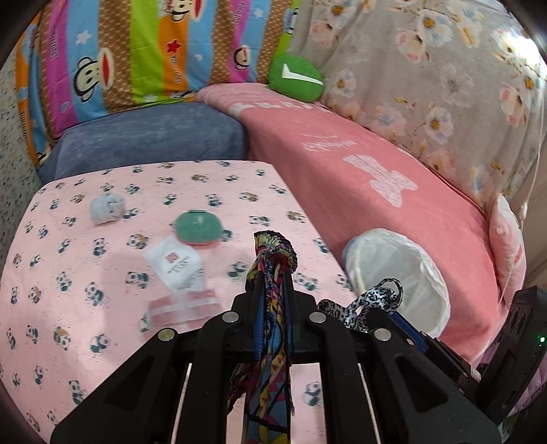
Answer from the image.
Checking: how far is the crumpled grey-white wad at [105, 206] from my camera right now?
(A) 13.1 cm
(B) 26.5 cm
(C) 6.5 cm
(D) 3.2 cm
(B)
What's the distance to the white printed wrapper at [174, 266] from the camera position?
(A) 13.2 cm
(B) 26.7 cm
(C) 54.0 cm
(B)
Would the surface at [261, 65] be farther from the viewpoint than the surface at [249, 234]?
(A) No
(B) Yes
(B)
